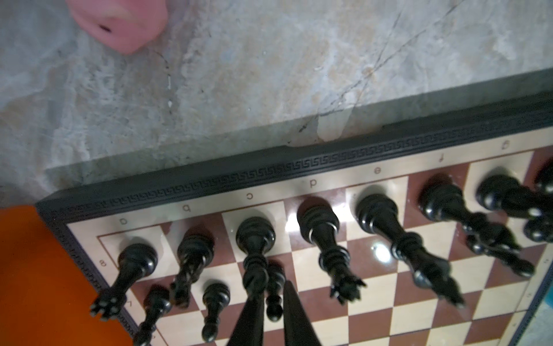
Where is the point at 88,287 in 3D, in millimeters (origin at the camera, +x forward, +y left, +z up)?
(109, 104, -57)

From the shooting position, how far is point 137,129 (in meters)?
0.093

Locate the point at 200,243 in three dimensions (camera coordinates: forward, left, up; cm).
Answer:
(9.5, 3.5, -3.0)

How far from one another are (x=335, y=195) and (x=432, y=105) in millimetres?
65

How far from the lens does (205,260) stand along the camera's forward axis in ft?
0.310

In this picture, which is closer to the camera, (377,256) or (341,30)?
(341,30)

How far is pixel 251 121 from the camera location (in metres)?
0.095

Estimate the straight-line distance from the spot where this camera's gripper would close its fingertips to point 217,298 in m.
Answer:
0.036

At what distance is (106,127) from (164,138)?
1.03 inches

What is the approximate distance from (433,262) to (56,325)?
16.3cm

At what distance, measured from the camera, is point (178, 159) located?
10.0 centimetres

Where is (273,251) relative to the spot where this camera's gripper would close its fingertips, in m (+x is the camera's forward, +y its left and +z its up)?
(0.012, -0.001, 0.014)

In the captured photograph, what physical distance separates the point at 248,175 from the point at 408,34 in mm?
92

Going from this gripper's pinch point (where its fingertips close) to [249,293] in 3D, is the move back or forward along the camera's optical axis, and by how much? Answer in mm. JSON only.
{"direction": "back", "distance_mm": 23}

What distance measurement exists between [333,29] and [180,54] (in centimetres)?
6.6

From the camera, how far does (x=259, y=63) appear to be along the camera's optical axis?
0.283 ft

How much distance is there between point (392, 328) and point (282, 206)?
5.11 inches

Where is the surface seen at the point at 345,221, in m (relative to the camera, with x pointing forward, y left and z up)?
(0.102, -0.038, -0.021)

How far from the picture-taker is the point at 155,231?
0.097 m

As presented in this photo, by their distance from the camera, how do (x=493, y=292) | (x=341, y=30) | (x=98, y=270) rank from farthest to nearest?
(x=493, y=292), (x=98, y=270), (x=341, y=30)

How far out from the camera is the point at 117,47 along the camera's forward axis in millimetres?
70

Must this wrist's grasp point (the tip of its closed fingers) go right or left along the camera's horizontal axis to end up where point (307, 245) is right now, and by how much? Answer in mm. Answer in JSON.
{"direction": "right", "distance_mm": 20}

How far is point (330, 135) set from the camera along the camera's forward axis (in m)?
0.100

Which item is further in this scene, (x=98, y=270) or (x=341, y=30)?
(x=98, y=270)

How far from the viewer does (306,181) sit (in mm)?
92

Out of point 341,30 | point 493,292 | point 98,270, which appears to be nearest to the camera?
point 341,30
